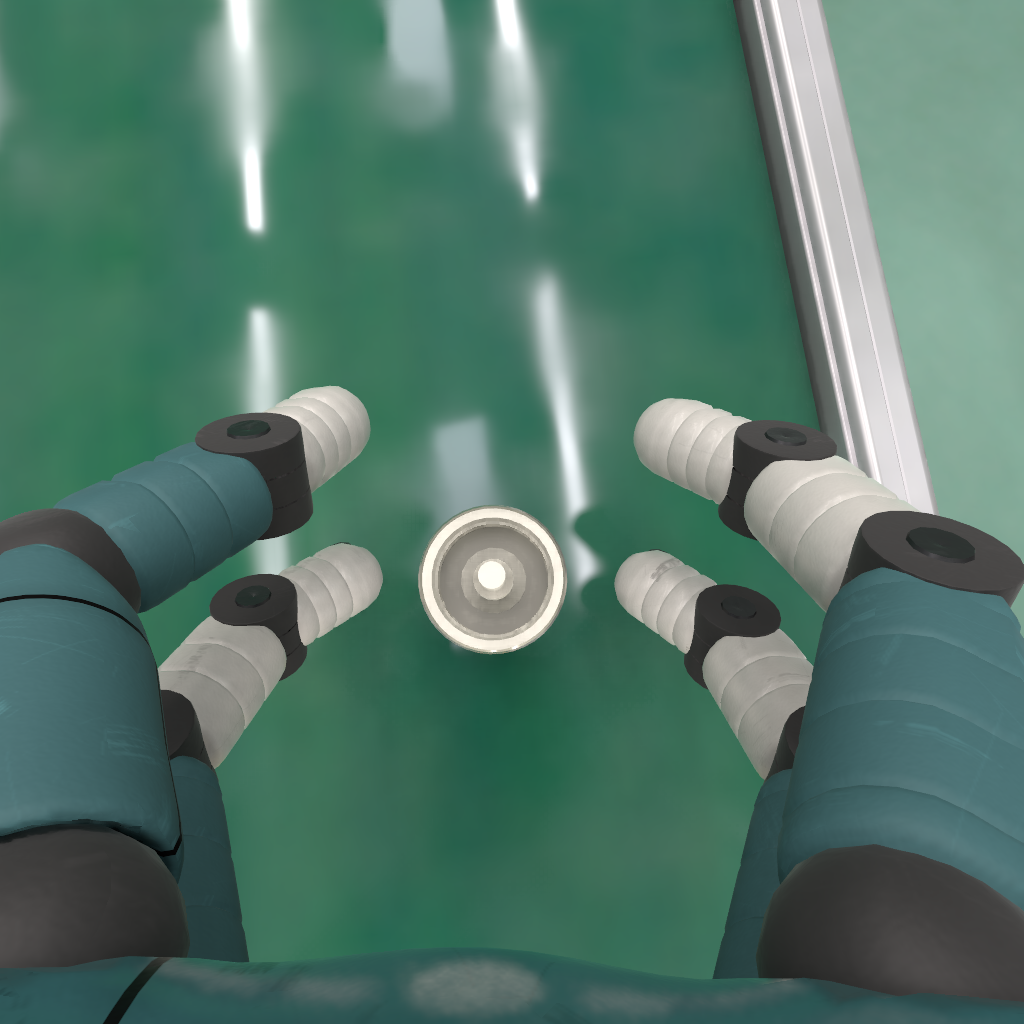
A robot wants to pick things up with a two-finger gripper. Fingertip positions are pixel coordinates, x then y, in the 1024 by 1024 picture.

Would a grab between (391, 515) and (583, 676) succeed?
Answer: Yes

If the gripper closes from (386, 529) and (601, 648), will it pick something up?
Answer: Yes

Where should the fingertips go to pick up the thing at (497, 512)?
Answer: [[397, 623], [590, 545]]

